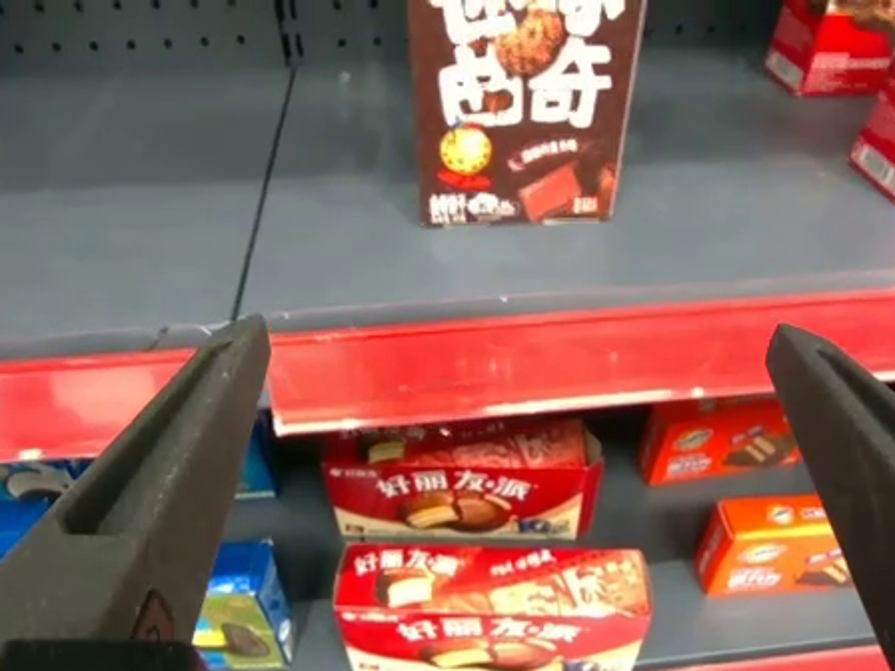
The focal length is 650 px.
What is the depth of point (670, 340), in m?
0.278
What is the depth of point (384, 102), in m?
0.419
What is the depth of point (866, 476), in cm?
9.3
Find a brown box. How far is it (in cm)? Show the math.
Location: (522, 62)
Opposite edges: (416, 112), (626, 112)
Apparent span = 626 − 416 = 210 px
Actual span ≈ 8.8 cm
Distance = focal length × actual span / apparent span = 650 × 8.8 / 210 = 27.2 cm
